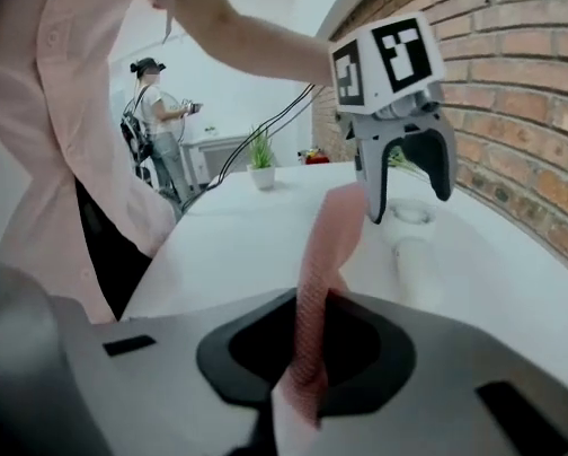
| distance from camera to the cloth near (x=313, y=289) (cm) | 9.2 |
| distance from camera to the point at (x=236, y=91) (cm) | 168.3 |
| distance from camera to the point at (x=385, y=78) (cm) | 7.9 |
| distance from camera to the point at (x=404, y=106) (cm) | 10.2 |
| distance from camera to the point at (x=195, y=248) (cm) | 23.0 |
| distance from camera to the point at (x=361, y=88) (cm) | 9.1 |
